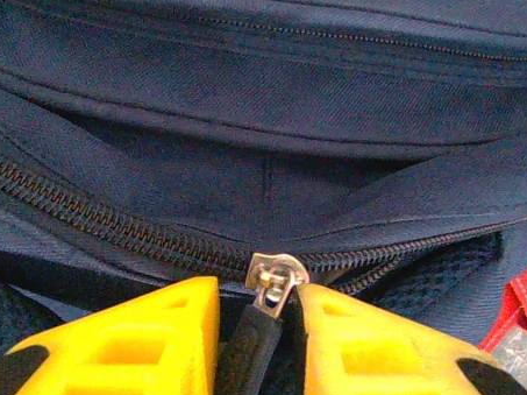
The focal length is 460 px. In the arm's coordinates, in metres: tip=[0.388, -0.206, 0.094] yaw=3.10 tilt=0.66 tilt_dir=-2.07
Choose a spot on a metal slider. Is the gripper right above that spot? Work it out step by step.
Metal slider: pixel (278, 276)
Spot straight below the gripper: (254, 310)
Gap right in the picture ≈ 0.004 m
Gap up in the picture ≈ 0.006 m
Picture right, in the arm's axes = (cos(yaw), sin(yaw)) = (cos(3.10), sin(3.10)) = (-0.999, 0.042)
Picture up, in the arm's axes = (-sin(yaw), cos(yaw)) = (-0.042, -0.999)
Move = gap right * picture right + gap up * picture up = 0.004 * (-0.999, 0.042) + 0.006 * (-0.042, -0.999) = (-0.004, -0.006) m
Target = tip + move = (0.388, -0.206) + (-0.004, -0.006) = (0.384, -0.212) m
Distance to move = sqrt((-0.004)^2 + (-0.006)^2) = 0.007 m
Lined up (within 0.02 m)? 0.007 < 0.02, so yes
